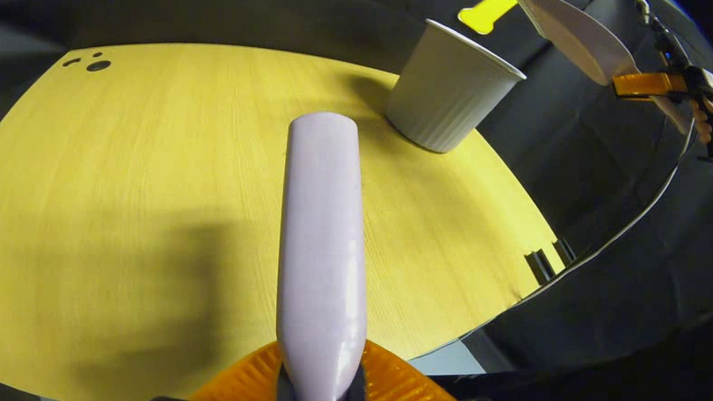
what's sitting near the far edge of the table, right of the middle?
it's a ribbed white cup or small bin.

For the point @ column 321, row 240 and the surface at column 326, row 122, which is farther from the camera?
surface at column 326, row 122

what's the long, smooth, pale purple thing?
it looks like the handle of some tool or utensil, held upright in the gripper.

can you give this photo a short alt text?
a robot gripper with orange fingers holds a pale, rounded object over a yellow wood-look tabletop.

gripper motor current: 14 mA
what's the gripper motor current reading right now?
14 mA

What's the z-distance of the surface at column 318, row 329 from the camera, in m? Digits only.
0.098

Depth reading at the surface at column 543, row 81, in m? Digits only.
0.552

